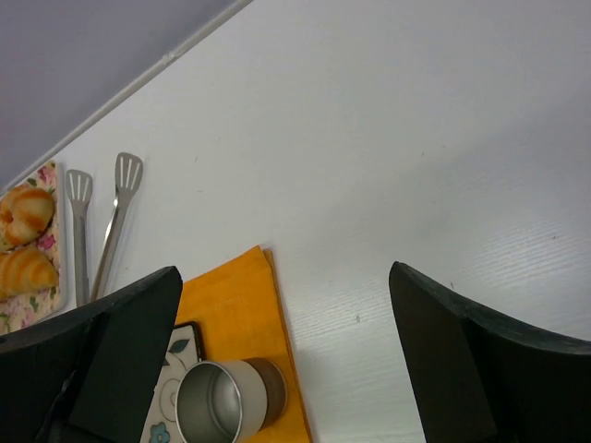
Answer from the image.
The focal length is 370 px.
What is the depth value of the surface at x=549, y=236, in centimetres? Approx. 28.3 centimetres
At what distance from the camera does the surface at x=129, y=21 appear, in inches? Approx. 21.1 inches
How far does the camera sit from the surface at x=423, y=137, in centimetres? Approx. 35.0 centimetres
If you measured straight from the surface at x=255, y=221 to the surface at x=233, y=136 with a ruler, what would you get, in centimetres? Approx. 12.7 centimetres
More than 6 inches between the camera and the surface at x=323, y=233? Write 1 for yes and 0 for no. 1
